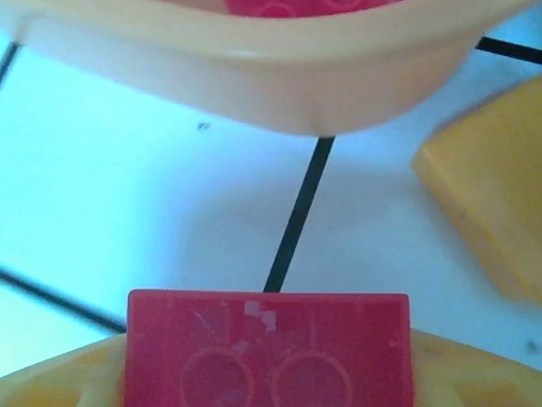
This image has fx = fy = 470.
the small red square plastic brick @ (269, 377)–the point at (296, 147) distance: 2.7 inches
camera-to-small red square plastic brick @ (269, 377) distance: 2.6 inches
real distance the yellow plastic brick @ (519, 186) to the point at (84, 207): 4.1 inches
